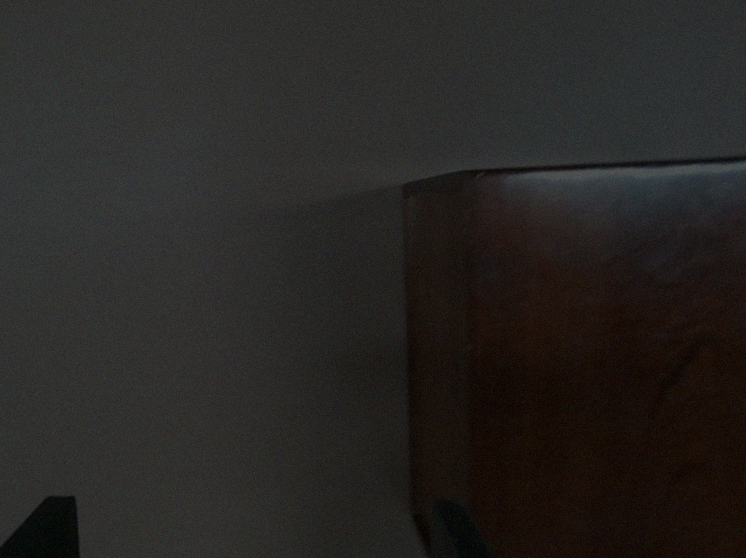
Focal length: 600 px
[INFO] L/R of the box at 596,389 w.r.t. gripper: Right
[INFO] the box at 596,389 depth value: 394 millimetres
